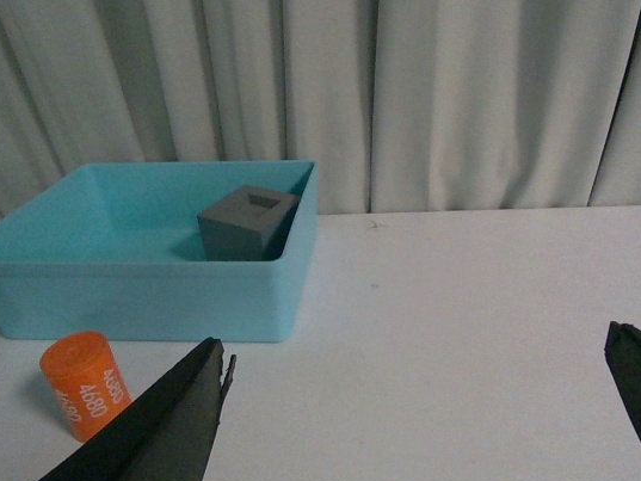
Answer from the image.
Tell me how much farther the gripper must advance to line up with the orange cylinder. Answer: 17.3 cm
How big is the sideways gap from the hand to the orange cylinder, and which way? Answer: 21.2 cm left
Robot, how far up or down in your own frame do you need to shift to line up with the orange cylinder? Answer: 18.7 cm down
